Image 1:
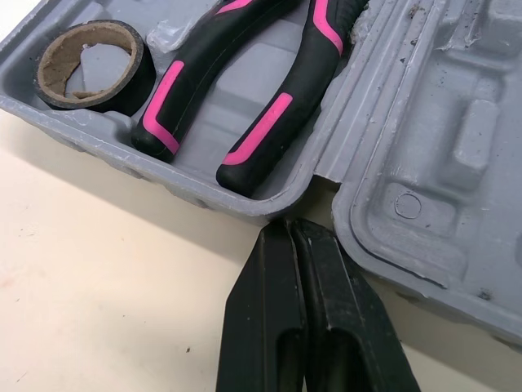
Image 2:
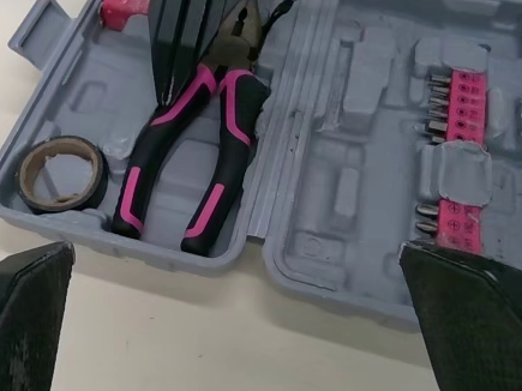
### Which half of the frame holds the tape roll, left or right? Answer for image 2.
Left

